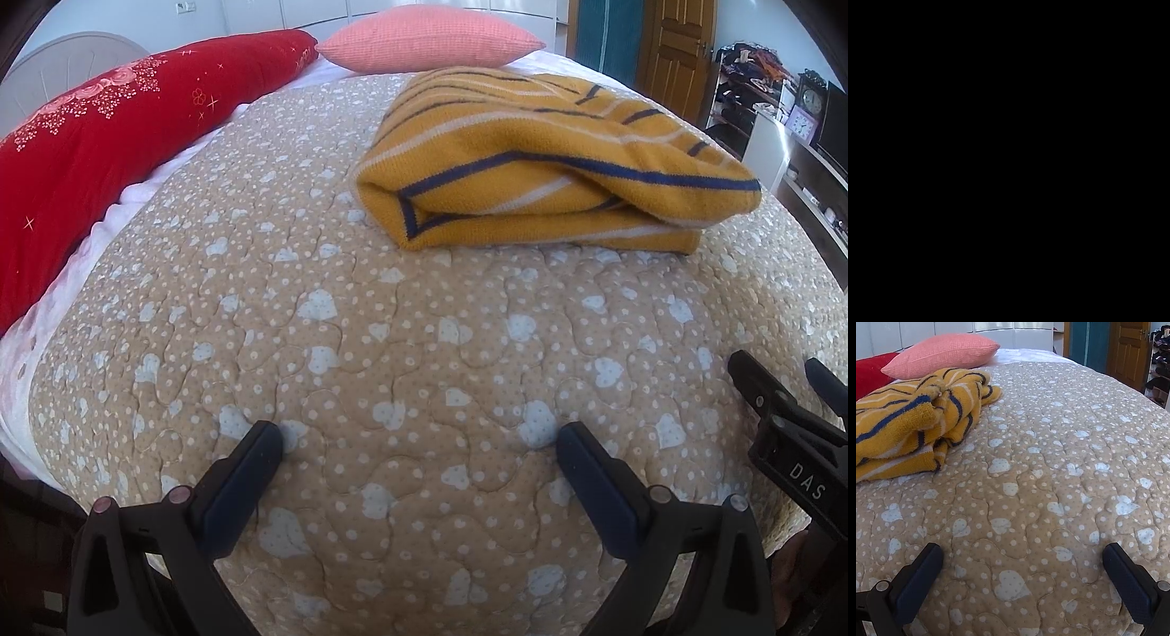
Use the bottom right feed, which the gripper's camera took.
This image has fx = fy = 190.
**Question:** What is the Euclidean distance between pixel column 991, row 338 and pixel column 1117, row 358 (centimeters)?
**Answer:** 198.0 centimeters

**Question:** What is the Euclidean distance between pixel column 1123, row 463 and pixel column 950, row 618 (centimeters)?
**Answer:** 17.7 centimeters

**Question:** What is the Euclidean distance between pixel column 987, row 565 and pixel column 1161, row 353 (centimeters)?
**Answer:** 245.9 centimeters

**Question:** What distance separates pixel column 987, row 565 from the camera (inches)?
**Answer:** 3.9 inches

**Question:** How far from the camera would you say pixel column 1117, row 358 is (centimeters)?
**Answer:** 225.0 centimeters

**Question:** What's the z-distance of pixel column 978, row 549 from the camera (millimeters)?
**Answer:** 107 millimeters

